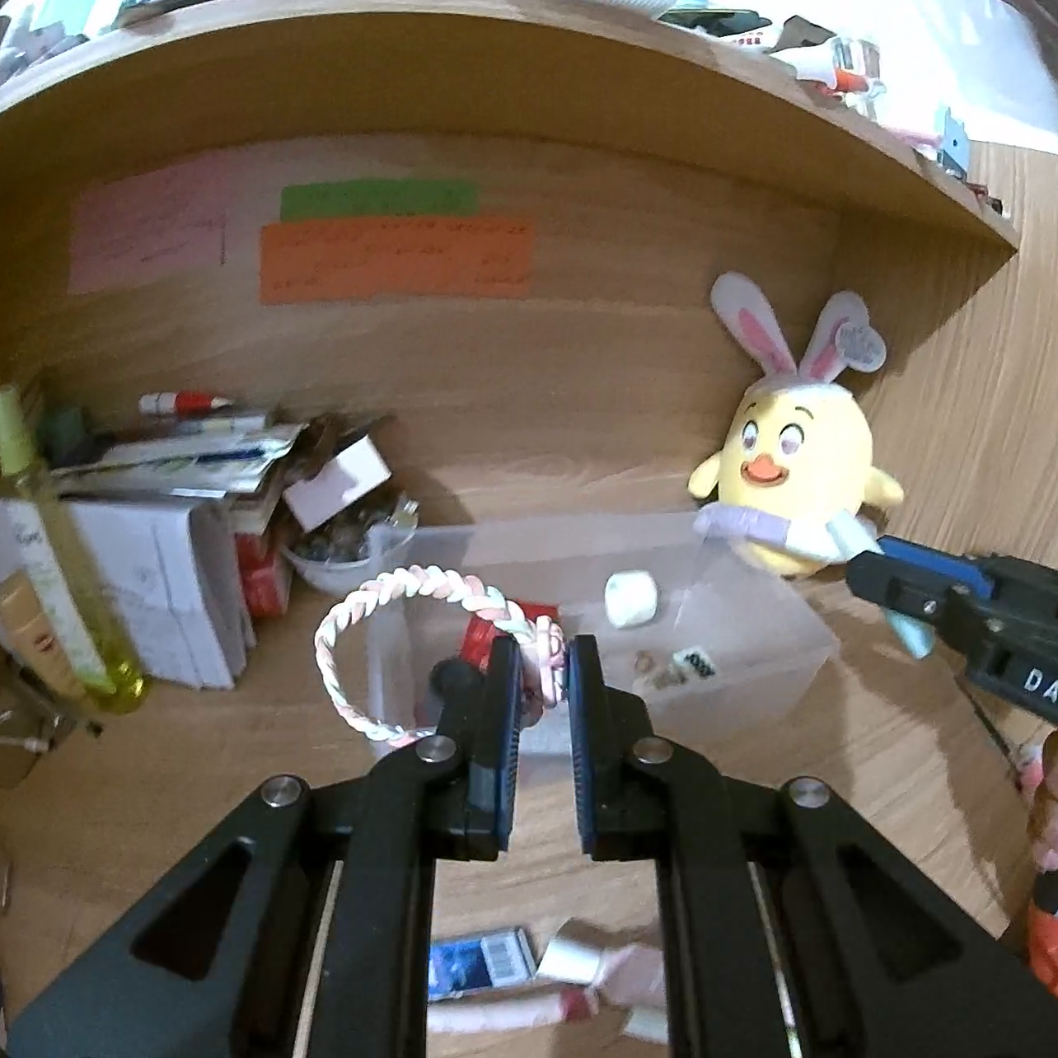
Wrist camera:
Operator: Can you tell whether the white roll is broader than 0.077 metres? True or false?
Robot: false
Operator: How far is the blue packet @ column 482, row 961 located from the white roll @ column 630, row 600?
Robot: approx. 0.253 metres
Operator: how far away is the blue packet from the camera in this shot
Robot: approx. 0.160 metres
